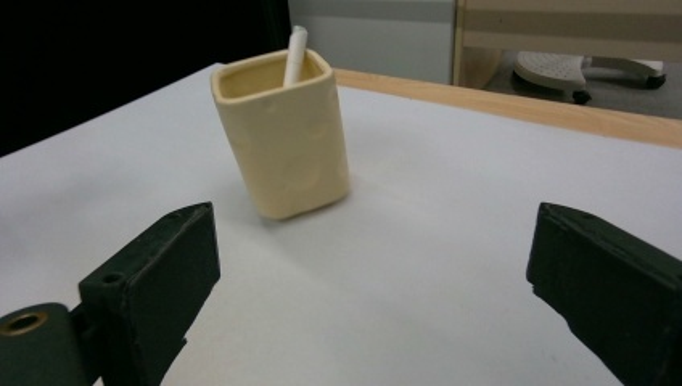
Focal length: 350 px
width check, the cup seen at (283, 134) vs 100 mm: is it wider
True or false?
False
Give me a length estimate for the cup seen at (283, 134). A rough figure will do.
I'd say 130 mm.
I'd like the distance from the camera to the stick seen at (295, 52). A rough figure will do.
I'd estimate 262 mm.
